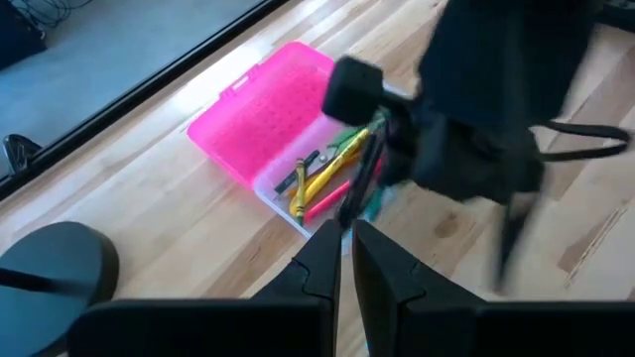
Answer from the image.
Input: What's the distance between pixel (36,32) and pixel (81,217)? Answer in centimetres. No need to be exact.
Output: 277 cm.
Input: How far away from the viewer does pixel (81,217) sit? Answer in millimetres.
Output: 423 mm.
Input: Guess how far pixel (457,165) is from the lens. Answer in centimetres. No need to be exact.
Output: 19 cm.
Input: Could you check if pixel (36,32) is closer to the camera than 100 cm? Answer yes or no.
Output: No.
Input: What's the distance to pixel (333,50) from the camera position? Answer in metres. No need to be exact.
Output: 0.52 m.
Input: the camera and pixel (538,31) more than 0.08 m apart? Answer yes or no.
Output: Yes.
